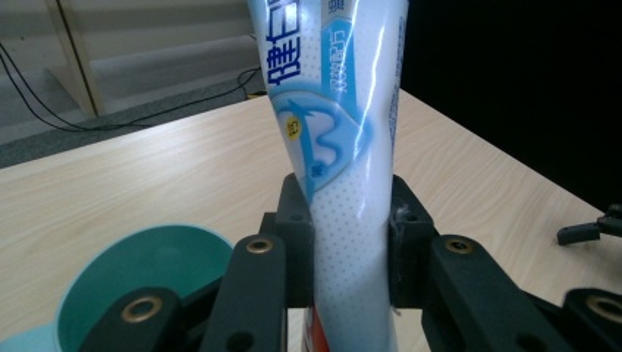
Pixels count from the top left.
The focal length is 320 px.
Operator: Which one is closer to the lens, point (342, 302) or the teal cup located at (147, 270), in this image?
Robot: Point (342, 302)
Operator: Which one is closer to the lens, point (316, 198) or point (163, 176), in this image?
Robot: Point (316, 198)
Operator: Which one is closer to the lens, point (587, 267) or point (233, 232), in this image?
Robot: Point (233, 232)
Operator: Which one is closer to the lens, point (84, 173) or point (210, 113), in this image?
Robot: Point (84, 173)
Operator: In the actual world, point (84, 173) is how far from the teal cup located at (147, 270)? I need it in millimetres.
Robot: 196 mm
